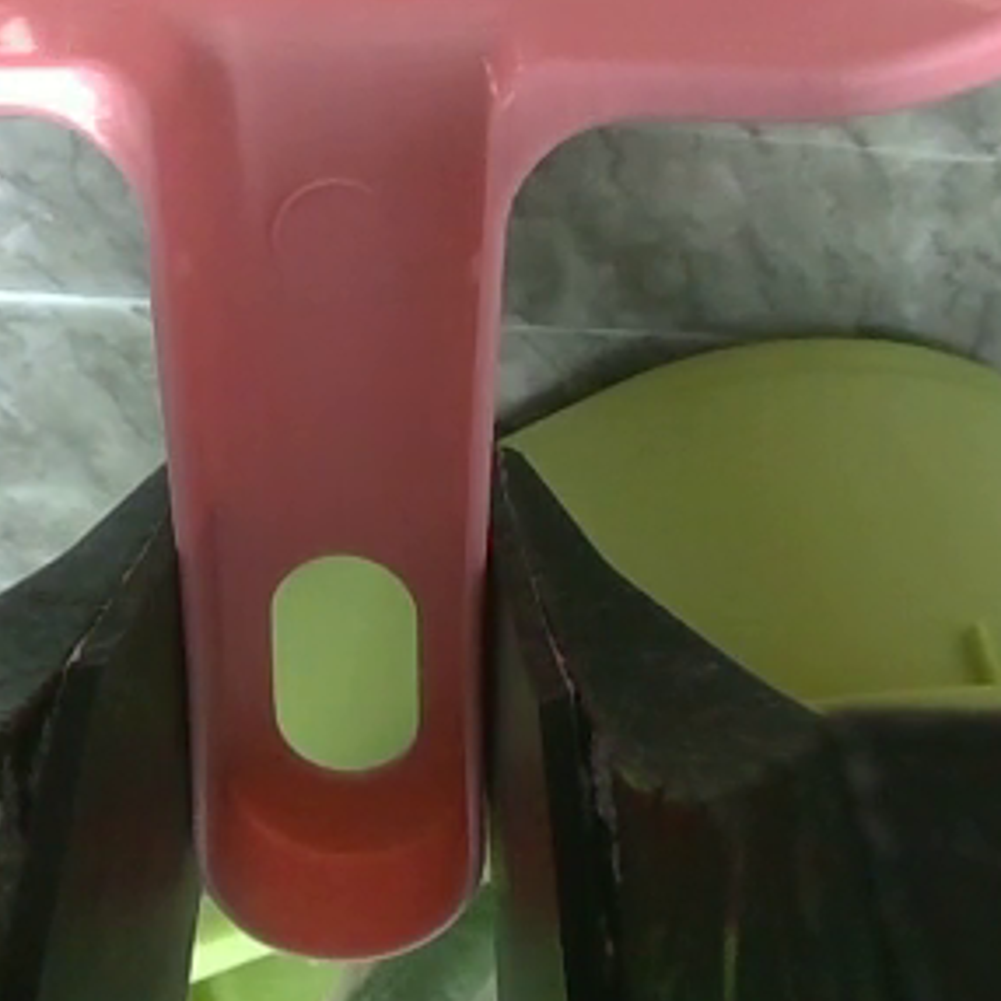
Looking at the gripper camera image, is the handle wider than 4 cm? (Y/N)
N.

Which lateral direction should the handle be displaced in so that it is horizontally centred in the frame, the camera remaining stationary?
Right.

